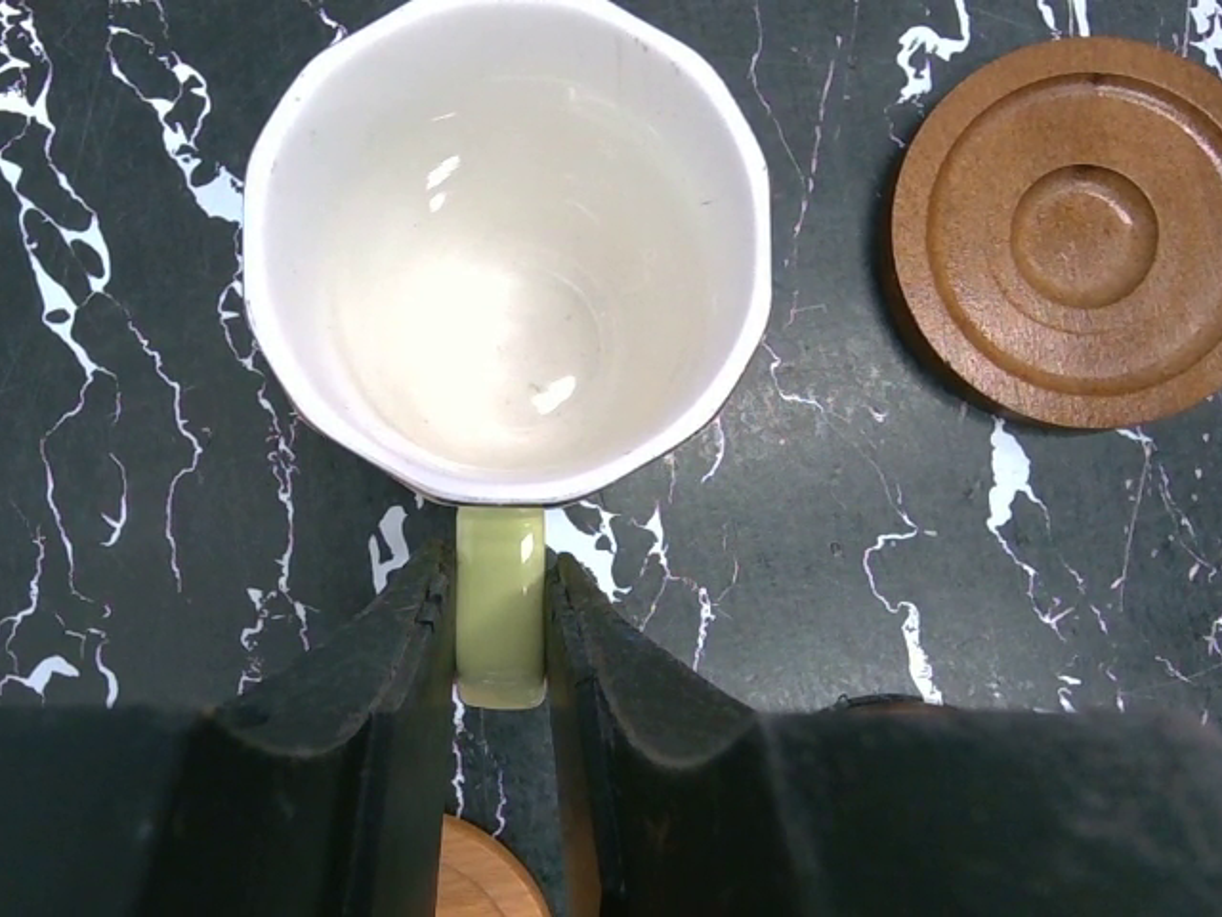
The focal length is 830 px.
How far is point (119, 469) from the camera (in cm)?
24.6
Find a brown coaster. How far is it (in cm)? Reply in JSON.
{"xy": [1096, 205], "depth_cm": 23.1}
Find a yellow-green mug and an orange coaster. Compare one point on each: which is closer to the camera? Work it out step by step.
Yellow-green mug: at (506, 172), depth ≈ 15.1 cm
Orange coaster: at (484, 883), depth ≈ 22.8 cm
Depths: 15.1 < 22.8
Closer: yellow-green mug
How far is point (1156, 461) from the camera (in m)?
0.23
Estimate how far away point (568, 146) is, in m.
0.14
